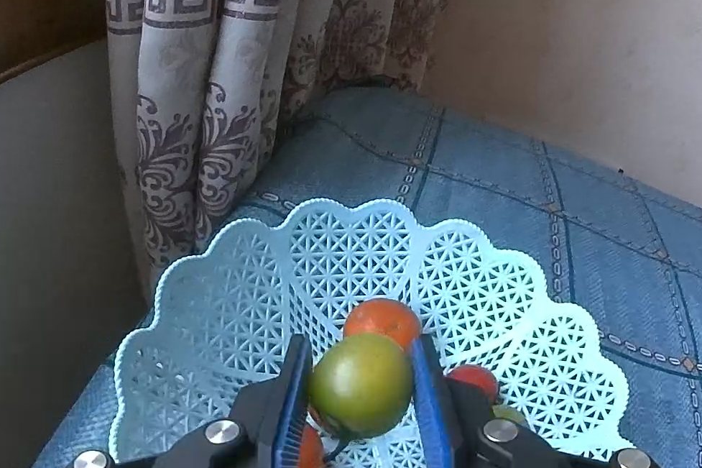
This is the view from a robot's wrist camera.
Input: In comparison to the basket at (228, 307), how is the green fruit at (361, 388) placed relative to the camera: farther or closer?
Output: closer
Input: quick one: does the basket at (228, 307) move right or left to get to the green fruit at (361, 388)?
Output: right
Input: Based on the image, is the green fruit at (361, 388) less than 1.9 inches across? (yes/no)
Output: yes
